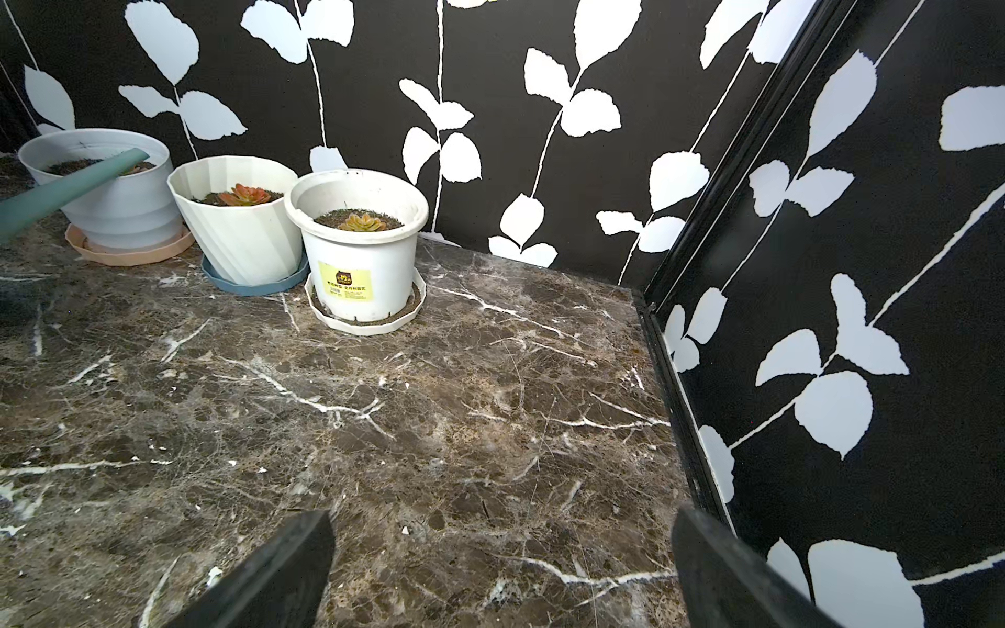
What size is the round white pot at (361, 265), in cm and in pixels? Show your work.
Physical size ~ 15.3 cm
Opposite edges: (308, 260), (427, 216)
Size in pixels = sqrt((427 - 308)**2 + (260 - 216)**2) = 127 px
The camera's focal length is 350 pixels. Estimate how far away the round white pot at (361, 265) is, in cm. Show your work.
Depth = focal length * physical size / size in pixels = 350 * 15.3 / 127 = 42.2 cm
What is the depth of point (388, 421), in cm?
40.1
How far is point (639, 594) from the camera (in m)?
0.335
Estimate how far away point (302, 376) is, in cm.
41.5
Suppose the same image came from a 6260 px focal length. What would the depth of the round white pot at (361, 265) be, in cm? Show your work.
Depth = focal length * physical size / size in pixels = 6260 * 15.3 / 127 = 754.2 cm
